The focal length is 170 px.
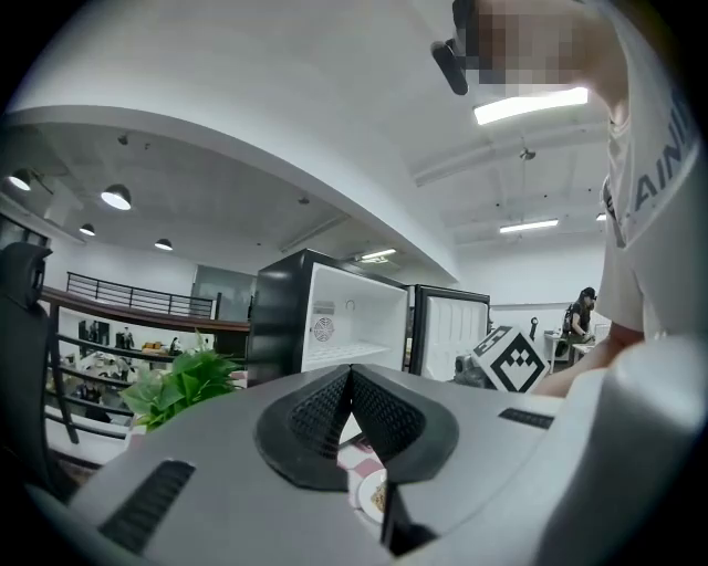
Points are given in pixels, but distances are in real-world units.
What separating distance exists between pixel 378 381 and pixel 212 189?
12.249 feet

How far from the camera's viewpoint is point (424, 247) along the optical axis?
262.2cm

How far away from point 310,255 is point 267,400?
265 millimetres

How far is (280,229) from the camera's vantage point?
383.8 cm

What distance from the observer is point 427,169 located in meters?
2.356

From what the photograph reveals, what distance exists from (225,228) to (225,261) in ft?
3.875

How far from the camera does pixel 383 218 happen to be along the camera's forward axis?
1860 millimetres

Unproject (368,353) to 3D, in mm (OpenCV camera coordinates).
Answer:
(55, 203, 460)

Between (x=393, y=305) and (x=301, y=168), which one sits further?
(x=301, y=168)

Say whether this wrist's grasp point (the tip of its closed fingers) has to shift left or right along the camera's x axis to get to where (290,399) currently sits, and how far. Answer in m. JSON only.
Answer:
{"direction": "left", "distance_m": 0.035}

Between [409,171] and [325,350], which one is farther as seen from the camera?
[409,171]

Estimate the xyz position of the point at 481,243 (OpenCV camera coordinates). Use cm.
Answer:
(356.7, -107.4, 378.4)

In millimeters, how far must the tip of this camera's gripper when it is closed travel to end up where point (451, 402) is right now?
65

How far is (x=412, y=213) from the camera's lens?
243.4 centimetres

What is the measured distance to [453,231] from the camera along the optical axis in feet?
12.467

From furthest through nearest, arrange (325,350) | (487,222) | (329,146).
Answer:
(487,222), (329,146), (325,350)

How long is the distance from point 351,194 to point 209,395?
1709 mm

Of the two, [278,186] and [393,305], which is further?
[278,186]

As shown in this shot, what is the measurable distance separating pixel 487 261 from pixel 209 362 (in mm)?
5229

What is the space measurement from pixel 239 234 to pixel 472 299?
200.73 inches

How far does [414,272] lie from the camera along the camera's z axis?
4940mm

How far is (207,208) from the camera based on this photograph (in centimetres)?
274.0

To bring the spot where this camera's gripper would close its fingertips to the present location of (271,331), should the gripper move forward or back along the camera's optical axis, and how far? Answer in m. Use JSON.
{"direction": "forward", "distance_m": 0.240}

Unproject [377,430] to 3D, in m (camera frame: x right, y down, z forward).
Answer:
(0.015, 0.081, 0.074)

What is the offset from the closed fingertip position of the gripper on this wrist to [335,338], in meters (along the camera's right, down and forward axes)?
(-0.060, 0.151, 0.484)

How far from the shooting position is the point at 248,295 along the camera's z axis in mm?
5074

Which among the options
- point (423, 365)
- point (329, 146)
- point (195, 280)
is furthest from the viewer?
point (195, 280)
